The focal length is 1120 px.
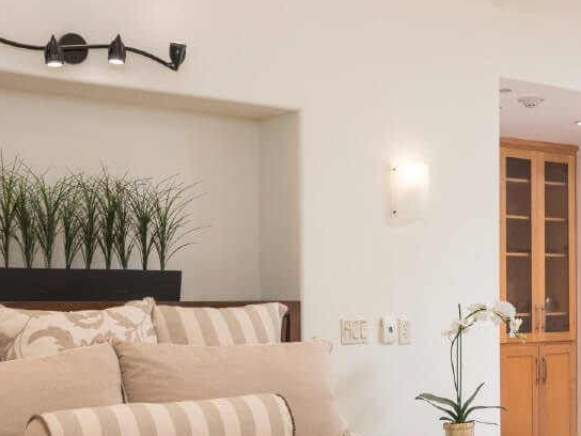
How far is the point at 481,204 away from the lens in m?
5.23

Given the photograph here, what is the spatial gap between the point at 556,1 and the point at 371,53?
3.26ft

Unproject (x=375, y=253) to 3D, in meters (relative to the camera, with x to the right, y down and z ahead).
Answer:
(0.37, 0.15, 4.83)

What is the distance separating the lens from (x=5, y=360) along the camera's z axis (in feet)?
11.2

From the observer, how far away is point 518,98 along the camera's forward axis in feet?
19.4

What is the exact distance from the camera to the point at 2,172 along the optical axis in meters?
4.15

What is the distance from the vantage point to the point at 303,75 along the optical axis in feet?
15.2

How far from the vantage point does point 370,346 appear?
4.77 meters

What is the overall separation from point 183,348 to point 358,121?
1.65 m

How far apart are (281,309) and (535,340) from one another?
343 cm

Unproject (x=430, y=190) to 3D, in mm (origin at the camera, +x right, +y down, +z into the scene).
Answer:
(633, -123, 5044)

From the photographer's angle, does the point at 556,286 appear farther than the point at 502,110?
Yes

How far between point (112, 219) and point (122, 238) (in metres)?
0.08

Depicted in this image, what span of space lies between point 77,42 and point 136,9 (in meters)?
0.31

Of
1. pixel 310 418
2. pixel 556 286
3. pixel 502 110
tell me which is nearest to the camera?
pixel 310 418

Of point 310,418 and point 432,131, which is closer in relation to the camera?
point 310,418

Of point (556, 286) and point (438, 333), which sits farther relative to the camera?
point (556, 286)

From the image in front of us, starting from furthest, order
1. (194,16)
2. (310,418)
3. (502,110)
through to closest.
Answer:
(502,110) → (194,16) → (310,418)

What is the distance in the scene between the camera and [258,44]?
14.8 ft

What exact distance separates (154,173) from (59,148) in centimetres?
40

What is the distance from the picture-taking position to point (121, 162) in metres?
4.45

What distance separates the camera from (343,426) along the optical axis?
371cm

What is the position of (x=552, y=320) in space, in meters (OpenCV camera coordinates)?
(1.75, 0.67, 7.34)
